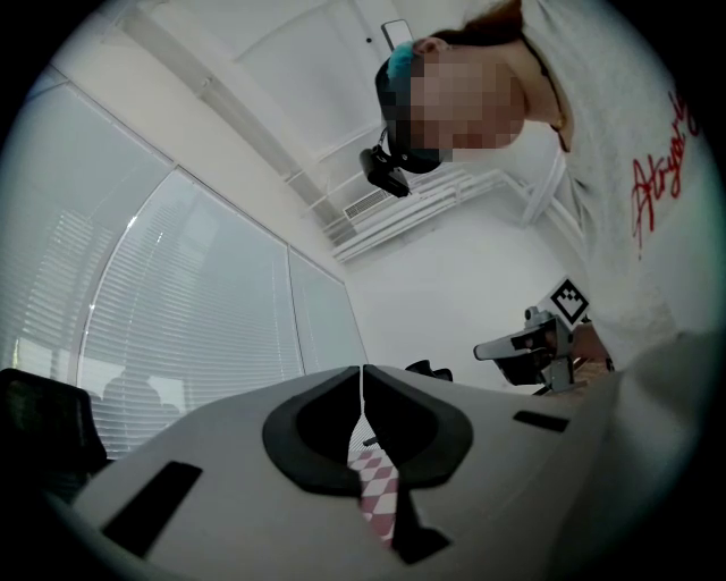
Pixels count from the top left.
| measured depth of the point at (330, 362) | 132.1cm |
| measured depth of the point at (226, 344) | 65.0cm |
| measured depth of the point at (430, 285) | 222.2cm |
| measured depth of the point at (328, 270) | 211.0cm |
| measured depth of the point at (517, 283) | 175.7cm |
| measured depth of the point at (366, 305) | 243.3cm |
